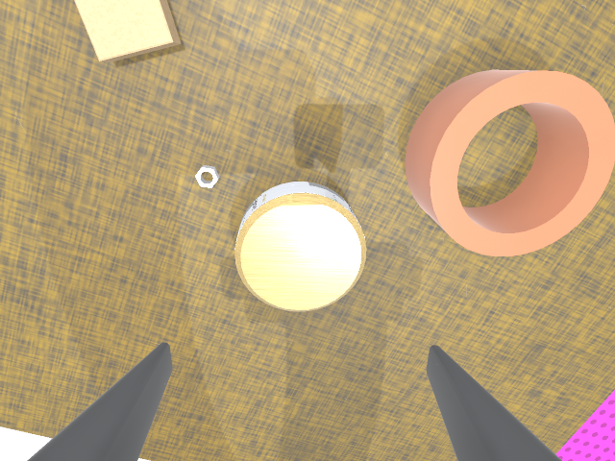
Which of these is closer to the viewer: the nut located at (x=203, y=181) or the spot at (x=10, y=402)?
nut located at (x=203, y=181)
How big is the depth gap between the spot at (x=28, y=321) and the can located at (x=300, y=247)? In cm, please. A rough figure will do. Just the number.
5
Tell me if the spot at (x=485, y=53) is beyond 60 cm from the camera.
no
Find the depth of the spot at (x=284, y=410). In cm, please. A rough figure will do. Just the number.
35
